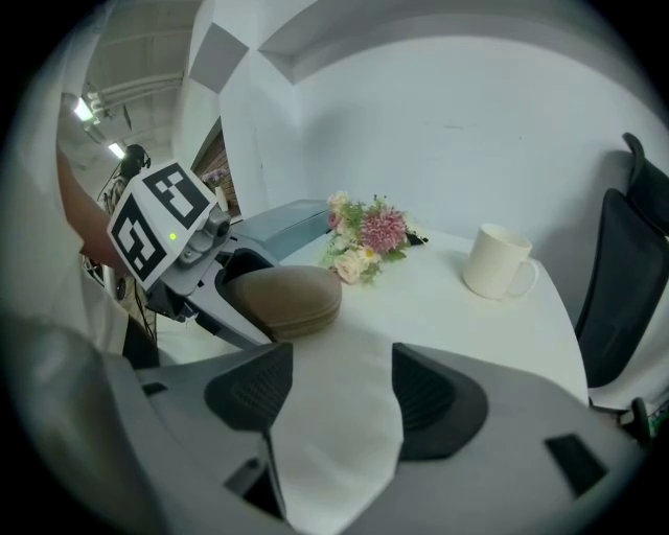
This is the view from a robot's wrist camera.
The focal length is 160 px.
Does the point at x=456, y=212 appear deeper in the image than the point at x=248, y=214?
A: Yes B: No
B: No

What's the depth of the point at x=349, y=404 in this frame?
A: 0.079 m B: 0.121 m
B: 0.121 m

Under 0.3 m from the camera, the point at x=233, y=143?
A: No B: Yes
A: No

